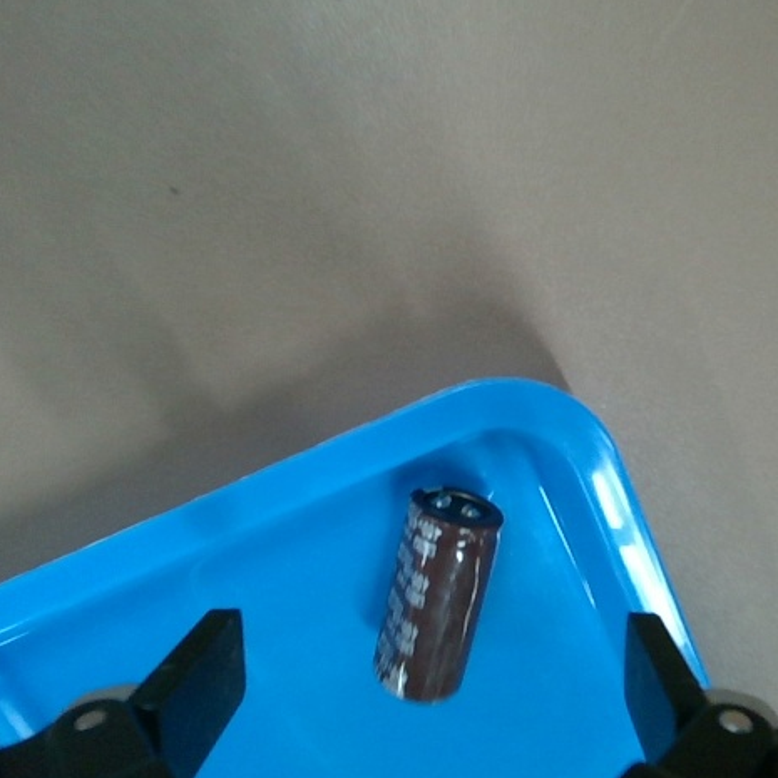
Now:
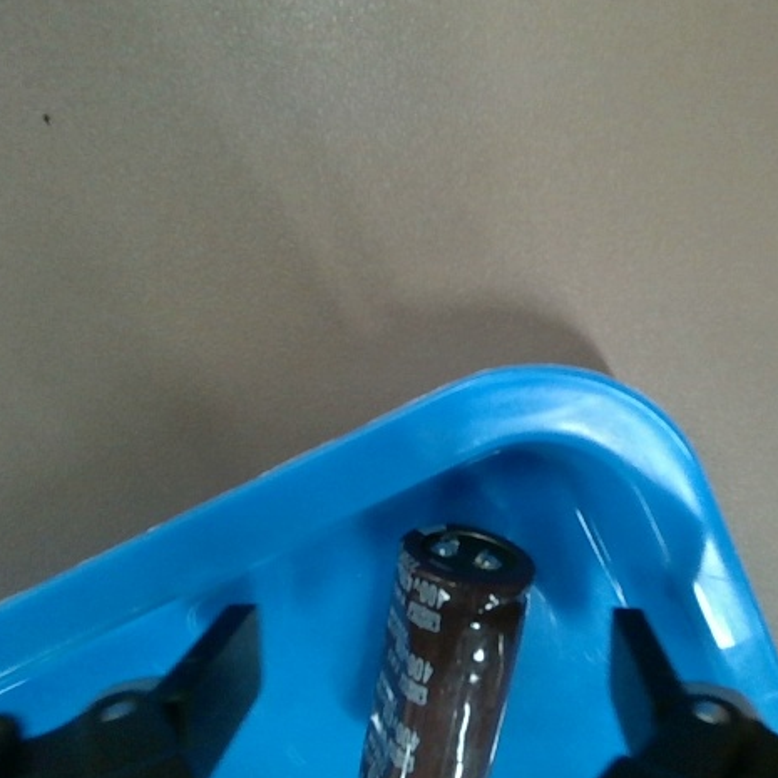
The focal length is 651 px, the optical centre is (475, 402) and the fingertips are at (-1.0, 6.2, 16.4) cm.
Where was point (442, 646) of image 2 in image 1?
[436, 567]
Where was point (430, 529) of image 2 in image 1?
[431, 489]
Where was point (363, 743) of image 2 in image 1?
[377, 639]
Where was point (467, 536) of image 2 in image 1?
[457, 495]
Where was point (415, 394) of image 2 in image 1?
[419, 395]
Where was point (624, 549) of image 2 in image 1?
[566, 506]
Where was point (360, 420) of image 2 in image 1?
[375, 414]
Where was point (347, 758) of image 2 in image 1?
[362, 652]
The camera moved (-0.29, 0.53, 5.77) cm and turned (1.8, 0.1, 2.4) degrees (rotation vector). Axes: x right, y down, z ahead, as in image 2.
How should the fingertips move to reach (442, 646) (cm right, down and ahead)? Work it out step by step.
In image 1: (436, 567)
Lens distortion: small
Without the rotation = (436, 567) rotated by (-1.8, -0.1, -2.4) degrees = (442, 590)
Shift in y = 590 − 646 = -56 px
Pixels from centre = 590 − 402 = 188 px
Depth = (focal length × move down − pixels from centre × move ahead) / shift = (651 × 0.53 − 188 × 5.77) / (-56) = (345.03 − 1084.76) / (-56) = -739.73 / (-56) = 13.2 cm
Right of the camera = (x − centre x) × depth / focal length = (442 − 475) × 13.2 / 651 = -0.7 cm
Down from the camera = (y − centre y) × depth / focal length = (646 − 402) × 13.2 / 651 = 4.9 cm
Offset = (right, down, depth) − fingertips = (-0.7, 4.9, 13.2) − (-1.0, 6.2, 16.4) = (0.3, -1.3, -3.2) cm
Would closing now pinch that exact spot? maybe
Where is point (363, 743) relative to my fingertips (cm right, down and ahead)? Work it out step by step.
In image 1: (377, 639)
Lens distortion: small
Without the rotation = (377, 639) rotated by (-1.8, -0.1, -2.4) degrees = (385, 666)
Shift in y = 666 − 743 = -77 px
Pixels from centre = 666 − 402 = 264 px
Depth = (focal length × move down − pixels from centre × move ahead) / shift = (651 × 0.53 − 264 × 5.77) / (-77) = (345.03 − 1523.28) / (-77) = -1178.25 / (-77) = 15.3 cm
Right of the camera = (x − centre x) × depth / focal length = (363 − 475) × 15.3 / 651 = -2.6 cm
Down from the camera = (y − centre y) × depth / focal length = (743 − 402) × 15.3 / 651 = 8.0 cm
Offset = (right, down, depth) − fingertips = (-2.6, 8.0, 15.3) − (-1.0, 6.2, 16.4) = (-1.6, 1.8, -1.1) cm
Would closing now pinch that exact spot? maybe
